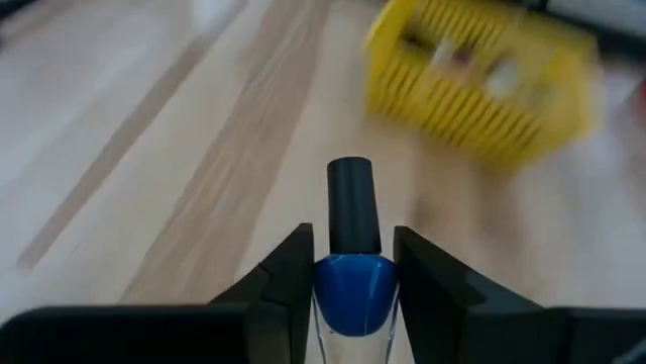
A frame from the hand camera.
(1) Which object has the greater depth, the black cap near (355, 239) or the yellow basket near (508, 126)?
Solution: The yellow basket.
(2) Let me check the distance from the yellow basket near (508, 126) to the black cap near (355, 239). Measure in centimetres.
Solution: 19.1 centimetres.
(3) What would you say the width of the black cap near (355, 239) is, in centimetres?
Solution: 1.4 centimetres.
